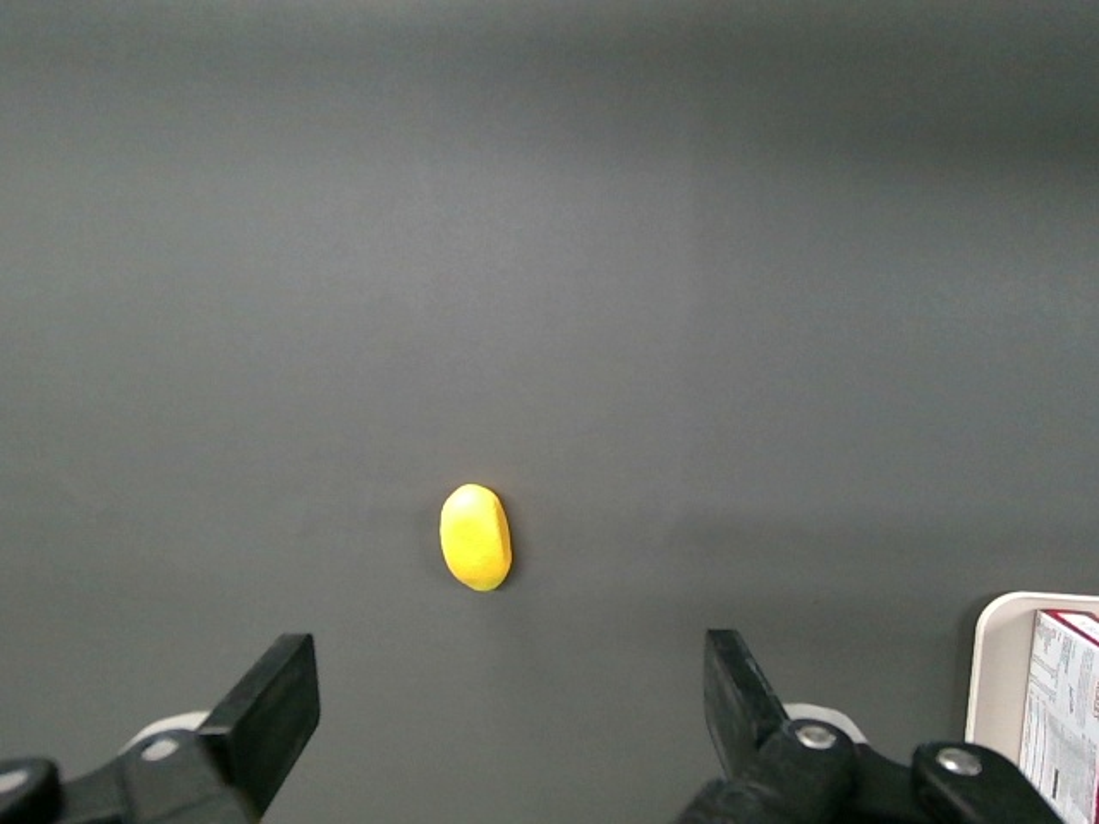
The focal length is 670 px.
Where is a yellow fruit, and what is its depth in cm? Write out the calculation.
Position in the image: (476, 534)
Endpoints: (468, 485), (483, 592)
Size in the image = √((483 - 468)² + (592 - 485)²) = 108 px
Actual size ≈ 8.6 cm
Distance = focal length · actual size / size in the image = 670 · 8.6 / 108 = 53.4 cm
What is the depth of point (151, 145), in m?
0.53
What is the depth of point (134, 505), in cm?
56.8
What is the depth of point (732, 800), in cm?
8.3
